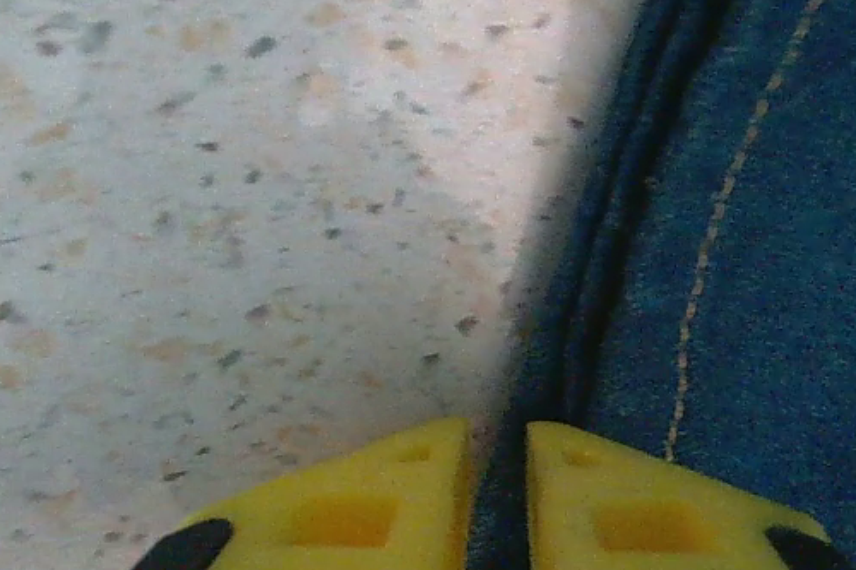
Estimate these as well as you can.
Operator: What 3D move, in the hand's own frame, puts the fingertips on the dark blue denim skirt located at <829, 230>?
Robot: right 0.051 m, up 0.024 m, forward 0.023 m
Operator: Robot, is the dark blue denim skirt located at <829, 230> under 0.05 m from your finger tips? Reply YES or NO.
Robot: NO
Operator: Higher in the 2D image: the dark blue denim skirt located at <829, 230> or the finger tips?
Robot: the dark blue denim skirt located at <829, 230>
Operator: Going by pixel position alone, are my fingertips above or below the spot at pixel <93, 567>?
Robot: above
